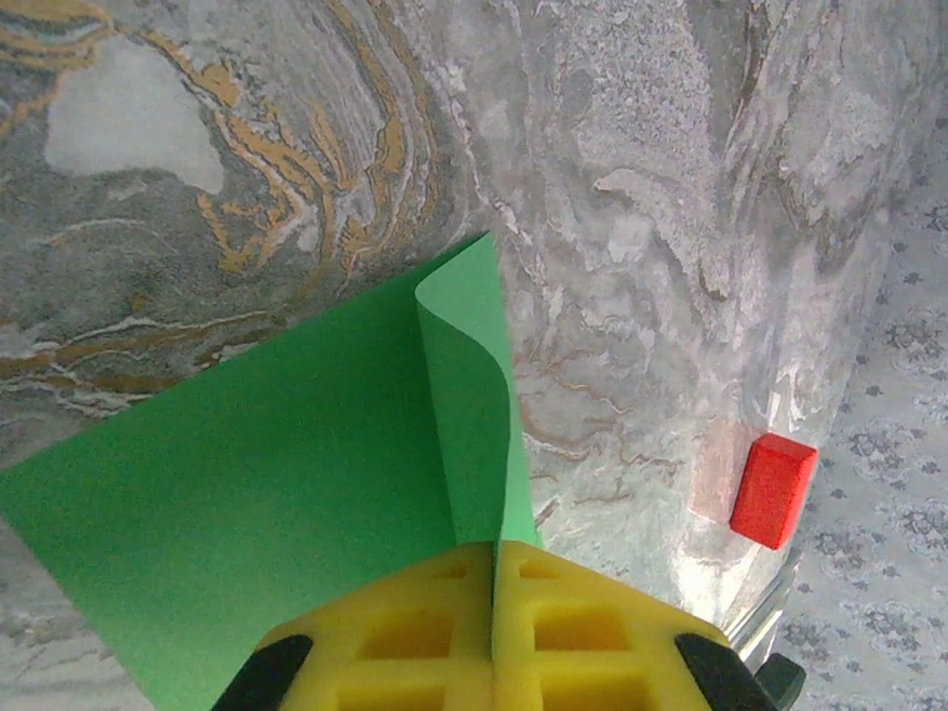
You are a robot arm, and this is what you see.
Question: The small red block near (778,473) — depth?
Answer: Around 0.337 metres.

Question: I'm curious how long the small red block near (778,473) is.
Answer: Around 0.064 metres, longest side.

